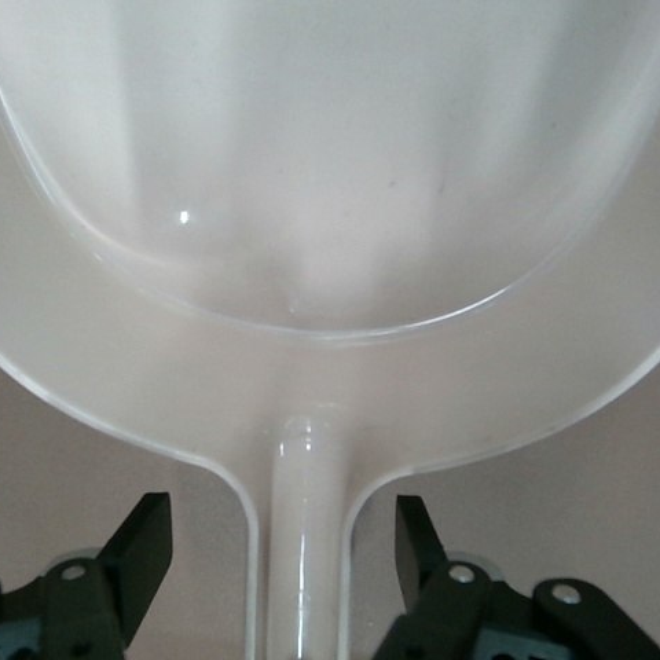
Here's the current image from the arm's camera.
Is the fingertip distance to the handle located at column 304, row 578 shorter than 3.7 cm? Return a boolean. true
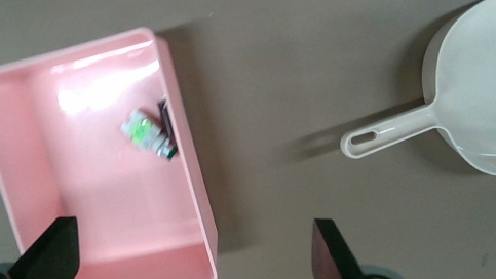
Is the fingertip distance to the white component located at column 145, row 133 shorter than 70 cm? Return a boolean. true
